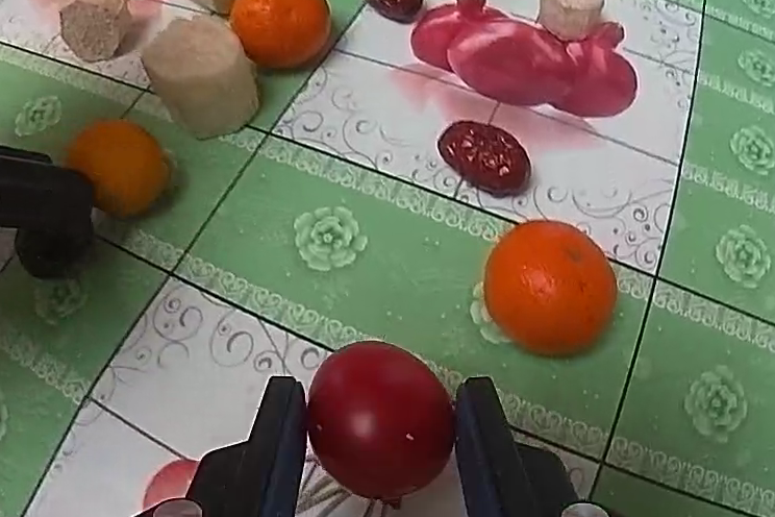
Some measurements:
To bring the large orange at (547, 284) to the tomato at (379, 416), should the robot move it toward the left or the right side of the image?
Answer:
left
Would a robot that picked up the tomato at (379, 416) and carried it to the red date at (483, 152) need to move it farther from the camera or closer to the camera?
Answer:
farther
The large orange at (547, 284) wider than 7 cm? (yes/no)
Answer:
no
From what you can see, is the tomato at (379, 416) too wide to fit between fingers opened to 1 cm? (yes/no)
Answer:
yes
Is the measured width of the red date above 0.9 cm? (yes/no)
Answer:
yes
